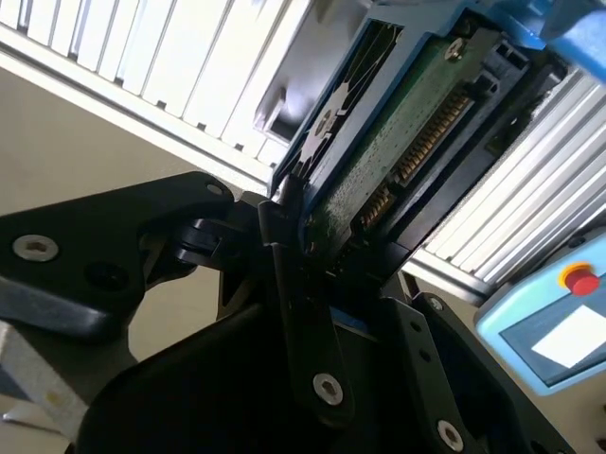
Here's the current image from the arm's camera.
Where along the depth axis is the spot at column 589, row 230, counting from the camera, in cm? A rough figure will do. 42 centimetres.
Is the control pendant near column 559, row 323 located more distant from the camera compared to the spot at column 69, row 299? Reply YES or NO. YES.
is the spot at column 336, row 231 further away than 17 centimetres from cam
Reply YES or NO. NO.
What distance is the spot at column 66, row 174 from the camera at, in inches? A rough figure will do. 50 inches.
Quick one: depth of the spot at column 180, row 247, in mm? 103 millimetres.
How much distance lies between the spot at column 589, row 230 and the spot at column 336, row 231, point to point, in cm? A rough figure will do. 44 centimetres.
